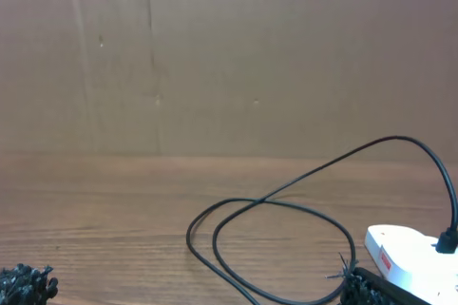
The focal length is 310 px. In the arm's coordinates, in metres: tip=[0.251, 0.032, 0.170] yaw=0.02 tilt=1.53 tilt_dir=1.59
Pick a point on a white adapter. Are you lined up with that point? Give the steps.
White adapter: at (432, 274)
Spot straight below the gripper: below the picture
Offset right in the picture ≈ 0.202 m
Offset up in the picture ≈ 0.129 m
Picture right, in the arm's axes = (cos(yaw), sin(yaw)) = (cos(0.02), sin(0.02)) = (1.000, 0.020)
Picture up, in the arm's axes = (-sin(yaw), cos(yaw)) = (-0.020, 1.000)
Move = offset right × picture right + offset up × picture up = 0.202 × (1.000, 0.020) + 0.129 × (-0.020, 1.000) = (0.199, 0.133) m
Goal = tip + move = (0.251, 0.032) + (0.199, 0.133) = (0.450, 0.165) m
Length of the move = √(0.199² + 0.133²) = 0.239 m
Lined up (within 0.02 m)? 0.239 ≥ 0.02, so no
